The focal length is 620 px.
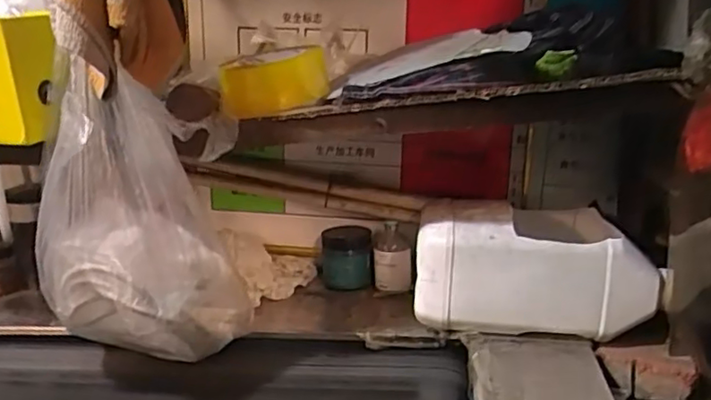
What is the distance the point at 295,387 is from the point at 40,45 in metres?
0.429

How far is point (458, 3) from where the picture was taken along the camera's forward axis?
85.5 centimetres

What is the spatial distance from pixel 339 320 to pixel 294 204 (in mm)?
215

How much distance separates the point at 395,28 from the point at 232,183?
1.064ft

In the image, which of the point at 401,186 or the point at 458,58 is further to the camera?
the point at 401,186

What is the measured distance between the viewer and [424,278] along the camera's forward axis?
70.2 centimetres

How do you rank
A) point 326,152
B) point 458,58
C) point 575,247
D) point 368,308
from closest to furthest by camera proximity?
point 458,58 → point 575,247 → point 368,308 → point 326,152

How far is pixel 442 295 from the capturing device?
2.307ft

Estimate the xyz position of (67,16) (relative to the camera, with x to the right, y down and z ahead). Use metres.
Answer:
(-0.234, -0.149, 0.503)

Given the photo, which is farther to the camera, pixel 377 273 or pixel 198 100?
pixel 377 273

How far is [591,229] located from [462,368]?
0.297 m

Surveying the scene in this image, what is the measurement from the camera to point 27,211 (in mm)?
916

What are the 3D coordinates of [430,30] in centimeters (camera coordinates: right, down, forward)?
(10.6, -23.8, 87.4)

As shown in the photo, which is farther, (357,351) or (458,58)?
(357,351)

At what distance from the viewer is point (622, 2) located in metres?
0.718

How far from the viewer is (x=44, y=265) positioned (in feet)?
2.008

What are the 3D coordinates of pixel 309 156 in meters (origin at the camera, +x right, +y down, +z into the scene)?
(-0.069, -0.065, 0.919)

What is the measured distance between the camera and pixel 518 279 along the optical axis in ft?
2.279

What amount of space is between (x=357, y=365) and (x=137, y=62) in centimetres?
39.7

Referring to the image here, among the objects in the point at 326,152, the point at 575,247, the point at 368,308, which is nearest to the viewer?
the point at 575,247

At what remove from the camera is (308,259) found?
95.9 centimetres

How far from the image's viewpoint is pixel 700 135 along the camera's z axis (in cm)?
56.9

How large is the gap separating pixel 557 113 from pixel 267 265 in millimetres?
481
